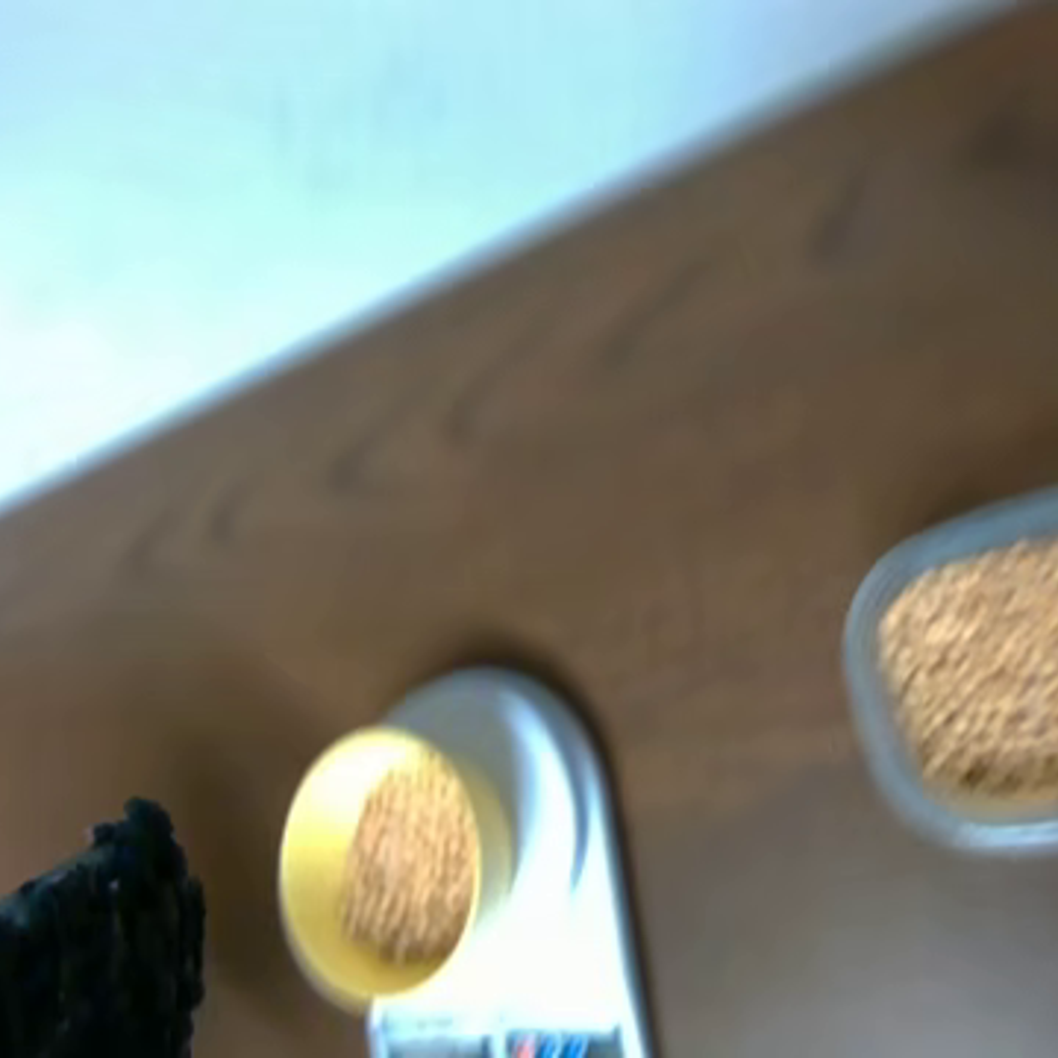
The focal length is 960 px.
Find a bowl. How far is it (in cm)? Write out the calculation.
Pixel: (351, 971)
Opposite edges: (306, 971), (459, 759)
Size in the image = √((459 - 306)² + (971 - 759)²) = 261 px
Real size ≈ 12.6 cm
Depth = focal length · real size / size in the image = 960 · 12.6 / 261 = 46.3 cm
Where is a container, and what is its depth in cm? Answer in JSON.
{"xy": [977, 824], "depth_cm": 34.2}
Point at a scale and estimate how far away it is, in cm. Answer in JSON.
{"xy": [533, 997], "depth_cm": 45.8}
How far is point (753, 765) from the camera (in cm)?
45.7
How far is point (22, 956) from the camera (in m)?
0.07
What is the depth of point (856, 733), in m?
0.44
